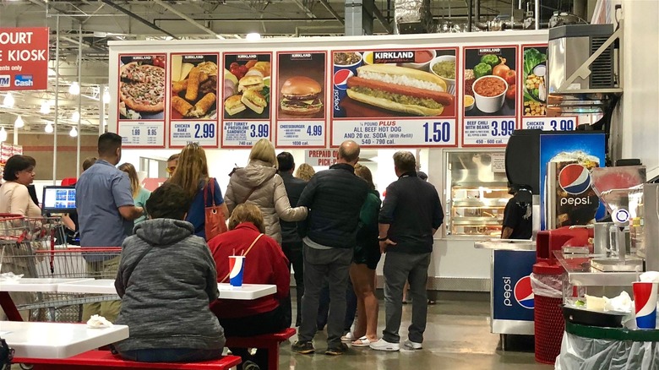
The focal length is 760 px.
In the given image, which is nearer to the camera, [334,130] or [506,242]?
[506,242]

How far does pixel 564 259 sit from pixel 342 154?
2.65 meters

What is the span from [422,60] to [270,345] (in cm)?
545

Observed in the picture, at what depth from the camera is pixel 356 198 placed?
19.3 feet

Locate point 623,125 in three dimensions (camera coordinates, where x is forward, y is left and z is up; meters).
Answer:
(5.62, -2.18, 0.44)

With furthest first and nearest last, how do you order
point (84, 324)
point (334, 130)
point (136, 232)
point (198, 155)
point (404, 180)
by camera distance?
point (334, 130) → point (404, 180) → point (198, 155) → point (136, 232) → point (84, 324)

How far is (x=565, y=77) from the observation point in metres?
5.50

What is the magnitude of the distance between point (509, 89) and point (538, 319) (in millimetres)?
3800

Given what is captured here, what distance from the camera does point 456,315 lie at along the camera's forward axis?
8.13 m

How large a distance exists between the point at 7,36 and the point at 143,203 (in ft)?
18.3

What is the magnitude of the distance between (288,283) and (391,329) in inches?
78.4

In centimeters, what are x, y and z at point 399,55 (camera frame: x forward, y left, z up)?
(891, -82, 152)

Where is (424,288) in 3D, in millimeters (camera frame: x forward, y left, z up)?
(6262, -782, -851)

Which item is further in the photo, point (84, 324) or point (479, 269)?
point (479, 269)

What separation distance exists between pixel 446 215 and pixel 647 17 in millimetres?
4847

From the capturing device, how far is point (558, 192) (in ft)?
18.0

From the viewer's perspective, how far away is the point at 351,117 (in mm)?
8984

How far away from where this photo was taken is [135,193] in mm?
6504

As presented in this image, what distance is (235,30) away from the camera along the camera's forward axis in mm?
15602

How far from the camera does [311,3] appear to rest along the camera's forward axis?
47.8 ft

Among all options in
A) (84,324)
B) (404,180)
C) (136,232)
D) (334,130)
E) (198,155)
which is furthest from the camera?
(334,130)

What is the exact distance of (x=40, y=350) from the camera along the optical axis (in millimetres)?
2148
